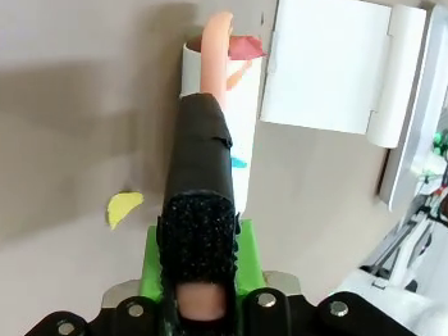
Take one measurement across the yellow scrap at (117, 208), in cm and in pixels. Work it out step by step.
Real size ≈ 2.4 cm
Edge pixels: (106, 219), (136, 191)
Size in the image = √((136 − 106)² + (219 − 191)²) = 41 px
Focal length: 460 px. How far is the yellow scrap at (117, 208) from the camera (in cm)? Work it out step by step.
Distance = focal length × real size / size in the image = 460 × 2.4 / 41 = 26.9 cm
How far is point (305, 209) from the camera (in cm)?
48.5
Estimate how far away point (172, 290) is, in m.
0.12
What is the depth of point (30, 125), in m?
0.20
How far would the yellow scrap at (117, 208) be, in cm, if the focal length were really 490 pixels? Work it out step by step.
Distance = focal length × real size / size in the image = 490 × 2.4 / 41 = 28.7 cm
